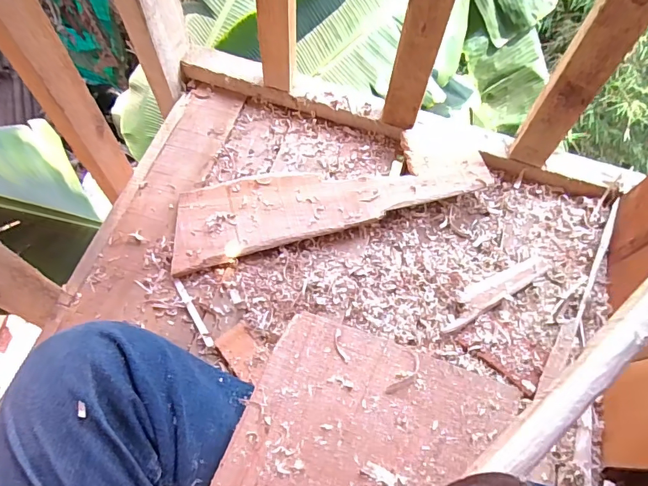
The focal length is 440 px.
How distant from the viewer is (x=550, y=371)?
541mm

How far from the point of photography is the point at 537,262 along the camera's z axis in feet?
2.008

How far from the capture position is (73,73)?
499 mm

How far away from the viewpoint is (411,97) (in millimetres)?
627

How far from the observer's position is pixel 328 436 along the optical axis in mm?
329

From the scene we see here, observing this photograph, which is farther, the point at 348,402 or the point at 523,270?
the point at 523,270

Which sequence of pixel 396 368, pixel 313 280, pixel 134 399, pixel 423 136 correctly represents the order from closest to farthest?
pixel 134 399 < pixel 396 368 < pixel 313 280 < pixel 423 136

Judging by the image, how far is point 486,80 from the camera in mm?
1560

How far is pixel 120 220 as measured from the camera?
2.074 feet

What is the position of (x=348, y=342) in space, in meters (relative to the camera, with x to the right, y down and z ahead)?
(0.020, 0.082, 0.363)

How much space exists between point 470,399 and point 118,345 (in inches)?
10.79

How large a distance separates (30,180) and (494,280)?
0.956 meters

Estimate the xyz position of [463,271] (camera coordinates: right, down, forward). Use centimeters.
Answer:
(19.6, 4.0, 61.7)

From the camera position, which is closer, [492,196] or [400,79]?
[400,79]

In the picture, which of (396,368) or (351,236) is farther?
(351,236)

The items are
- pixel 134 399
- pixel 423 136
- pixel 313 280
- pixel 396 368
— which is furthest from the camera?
pixel 423 136

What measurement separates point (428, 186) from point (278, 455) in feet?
1.422

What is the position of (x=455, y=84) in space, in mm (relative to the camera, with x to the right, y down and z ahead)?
(629, -761, 2103)

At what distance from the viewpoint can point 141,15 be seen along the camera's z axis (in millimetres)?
606

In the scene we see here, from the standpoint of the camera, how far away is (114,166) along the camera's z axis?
2.037 ft

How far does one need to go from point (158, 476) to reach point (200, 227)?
36.5cm

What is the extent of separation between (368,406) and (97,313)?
0.410 metres

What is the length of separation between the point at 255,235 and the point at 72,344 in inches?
12.40
